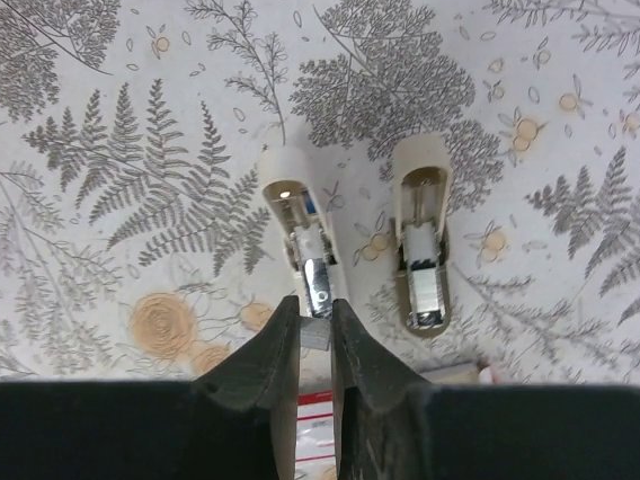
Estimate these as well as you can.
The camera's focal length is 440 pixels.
The camera is separated from the open stapler located at column 307, row 249 by 225 millimeters.
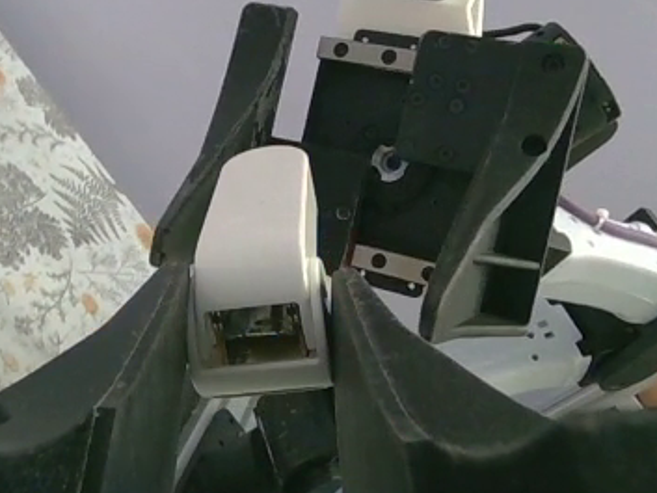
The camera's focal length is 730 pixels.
The camera is separated from the spot at column 348, row 356 by 103 millimeters.
